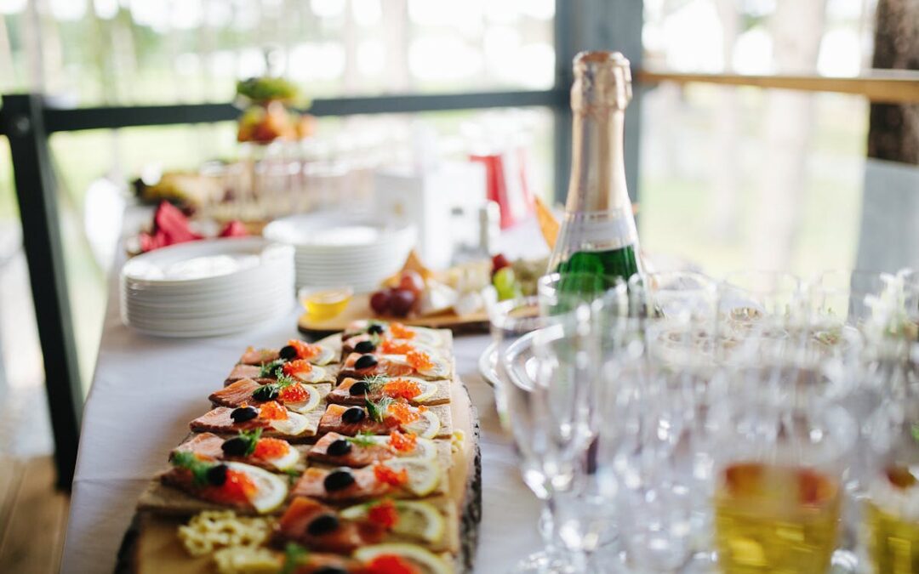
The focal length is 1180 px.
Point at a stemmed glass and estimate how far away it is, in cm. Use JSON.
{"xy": [548, 412], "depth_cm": 75.3}
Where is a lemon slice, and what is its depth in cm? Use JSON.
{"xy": [409, 519], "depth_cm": 79.0}
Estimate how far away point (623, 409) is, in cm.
75.4
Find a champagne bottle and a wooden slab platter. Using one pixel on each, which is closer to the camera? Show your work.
Champagne bottle: pixel (598, 174), depth ≈ 99.1 cm
Wooden slab platter: pixel (367, 313), depth ≈ 131.2 cm
Compare the depths: 99.1 < 131.2
Answer: champagne bottle
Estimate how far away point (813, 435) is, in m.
0.723
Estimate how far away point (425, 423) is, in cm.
91.5
